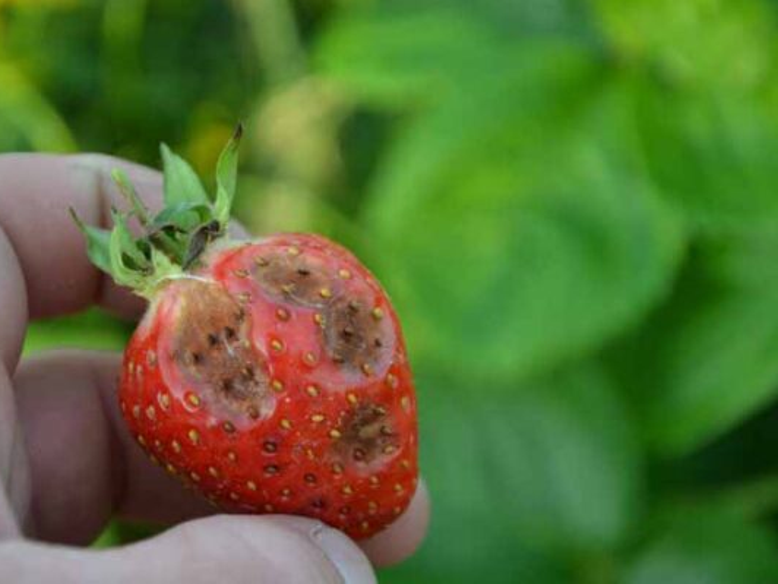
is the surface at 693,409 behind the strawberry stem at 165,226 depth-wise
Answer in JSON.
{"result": true}

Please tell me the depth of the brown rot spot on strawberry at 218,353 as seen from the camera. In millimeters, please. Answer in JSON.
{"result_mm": 245}

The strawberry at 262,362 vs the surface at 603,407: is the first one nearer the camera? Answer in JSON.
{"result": true}

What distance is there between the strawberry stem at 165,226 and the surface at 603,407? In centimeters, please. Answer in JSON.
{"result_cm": 13.1}

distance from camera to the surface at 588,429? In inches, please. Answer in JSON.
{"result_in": 14.2}

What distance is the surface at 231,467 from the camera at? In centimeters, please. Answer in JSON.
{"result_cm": 24.8}

